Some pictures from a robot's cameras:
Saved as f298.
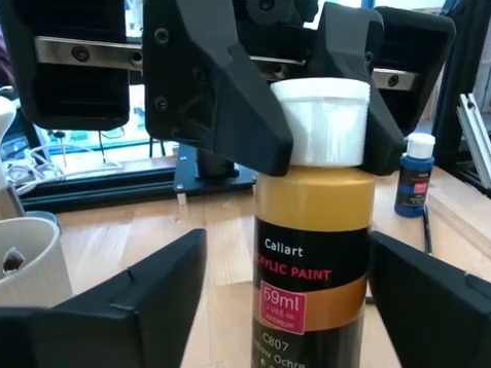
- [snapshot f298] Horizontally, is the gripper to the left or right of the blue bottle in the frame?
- left
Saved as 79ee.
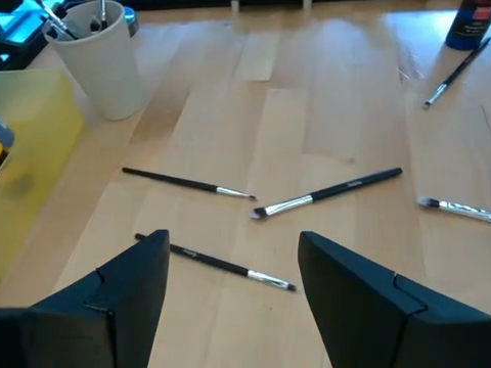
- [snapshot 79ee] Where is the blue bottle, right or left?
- right
